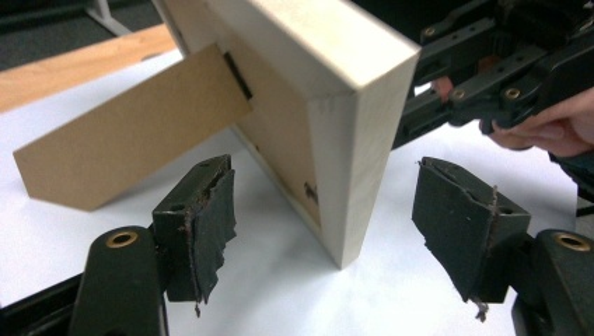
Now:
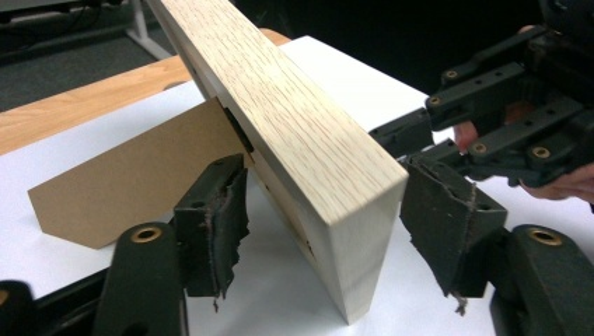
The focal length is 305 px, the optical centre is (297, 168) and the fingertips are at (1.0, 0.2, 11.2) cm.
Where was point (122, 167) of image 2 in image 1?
[117, 121]
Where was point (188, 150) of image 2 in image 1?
[186, 98]
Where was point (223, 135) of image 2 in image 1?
[222, 81]
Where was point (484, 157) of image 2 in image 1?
[462, 102]
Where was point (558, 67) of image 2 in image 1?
[524, 19]
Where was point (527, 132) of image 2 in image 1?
[500, 77]
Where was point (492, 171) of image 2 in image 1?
[470, 115]
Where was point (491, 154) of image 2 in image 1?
[468, 99]
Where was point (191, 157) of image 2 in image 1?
[189, 106]
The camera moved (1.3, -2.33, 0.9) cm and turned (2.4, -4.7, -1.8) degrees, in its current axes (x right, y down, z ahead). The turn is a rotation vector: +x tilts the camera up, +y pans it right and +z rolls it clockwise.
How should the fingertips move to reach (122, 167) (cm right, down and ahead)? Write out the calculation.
Match in image 1: (117, 121)
Lens distortion: small
With the camera's turn undone = (117, 121) rotated by (-2.4, 4.7, 1.8) degrees = (151, 131)
Parallax in y = 131 - 167 = -36 px
Pixels from centre = 131 - 168 = -37 px
Depth = (focal length * move down - pixels from centre * move ahead) / parallax = (305 * (-2.33) - (-37) * 0.9) / (-36) = (-710.65 - (-33.3)) / (-36) = -677.35 / (-36) = 18.8 cm
Right of the camera = (x - centre x) * depth / focal length = (122 - 297) * 18.8 / 305 = -10.8 cm
Down from the camera = (y - centre y) * depth / focal length = (167 - 168) * 18.8 / 305 = -0.1 cm
From the fingertips = (right, down, depth) - fingertips = (-10.8, -0.1, 18.8) - (1.0, 0.2, 11.2) = (-11.8, -0.3, 7.6) cm
Between the fingers? no
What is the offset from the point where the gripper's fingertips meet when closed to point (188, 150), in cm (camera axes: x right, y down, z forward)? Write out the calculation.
Match in image 1: (186, 98)
Lens distortion: small
With the camera's turn undone = (186, 98) rotated by (-2.4, 4.7, 1.8) degrees = (216, 110)
Parallax in y = 110 - 150 = -40 px
Pixels from centre = 110 - 168 = -58 px
Depth = (focal length * move down - pixels from centre * move ahead) / parallax = (305 * (-2.33) - (-58) * 0.9) / (-40) = (-710.65 - (-52.2)) / (-40) = -658.45 / (-40) = 16.5 cm
Right of the camera = (x - centre x) * depth / focal length = (188 - 297) * 16.5 / 305 = -5.9 cm
Down from the camera = (y - centre y) * depth / focal length = (150 - 168) * 16.5 / 305 = -1.0 cm
From the fingertips = (right, down, depth) - fingertips = (-5.9, -1.0, 16.5) - (1.0, 0.2, 11.2) = (-6.9, -1.2, 5.3) cm
Between the fingers? no
